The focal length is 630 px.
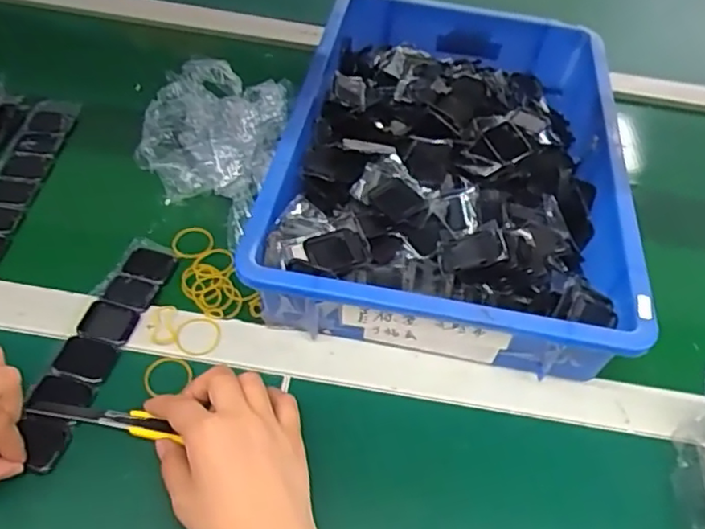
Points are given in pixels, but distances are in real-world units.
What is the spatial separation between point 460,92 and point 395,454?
37.0 centimetres

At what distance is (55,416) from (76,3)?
0.592 metres

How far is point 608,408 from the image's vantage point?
1.519ft

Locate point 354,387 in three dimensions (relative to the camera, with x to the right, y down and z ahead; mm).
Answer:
(1, 90, 462)

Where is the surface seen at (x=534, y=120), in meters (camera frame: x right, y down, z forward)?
(0.177, -0.139, 0.606)

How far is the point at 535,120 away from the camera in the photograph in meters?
0.607

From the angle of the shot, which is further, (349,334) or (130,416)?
(349,334)

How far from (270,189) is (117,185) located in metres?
0.237

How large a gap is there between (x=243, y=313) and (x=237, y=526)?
0.198 metres

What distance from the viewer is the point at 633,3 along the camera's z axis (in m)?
0.920

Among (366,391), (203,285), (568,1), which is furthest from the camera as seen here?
(568,1)

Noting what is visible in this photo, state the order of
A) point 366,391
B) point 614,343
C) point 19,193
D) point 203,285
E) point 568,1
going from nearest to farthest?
point 614,343
point 366,391
point 203,285
point 19,193
point 568,1

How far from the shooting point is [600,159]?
0.561 metres

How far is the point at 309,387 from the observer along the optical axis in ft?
1.509

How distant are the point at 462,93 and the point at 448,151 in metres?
0.134

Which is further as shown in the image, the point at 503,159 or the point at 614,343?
the point at 503,159

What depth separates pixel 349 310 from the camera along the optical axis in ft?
1.499

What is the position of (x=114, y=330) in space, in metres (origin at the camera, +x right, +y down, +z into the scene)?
(-0.178, 0.050, 0.470)

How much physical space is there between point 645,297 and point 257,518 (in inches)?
11.72

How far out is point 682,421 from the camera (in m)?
0.464

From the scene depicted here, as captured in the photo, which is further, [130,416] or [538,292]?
[538,292]

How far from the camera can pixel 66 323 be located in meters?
0.475

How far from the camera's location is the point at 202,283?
0.512 metres
